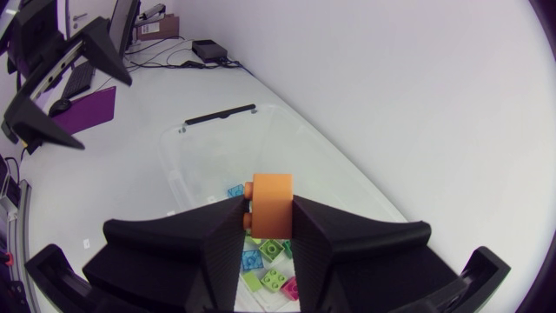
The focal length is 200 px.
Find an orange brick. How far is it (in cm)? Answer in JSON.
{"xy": [274, 196], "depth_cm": 8.7}
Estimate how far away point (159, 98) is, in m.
0.56
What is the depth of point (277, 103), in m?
0.67
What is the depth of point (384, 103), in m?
0.41
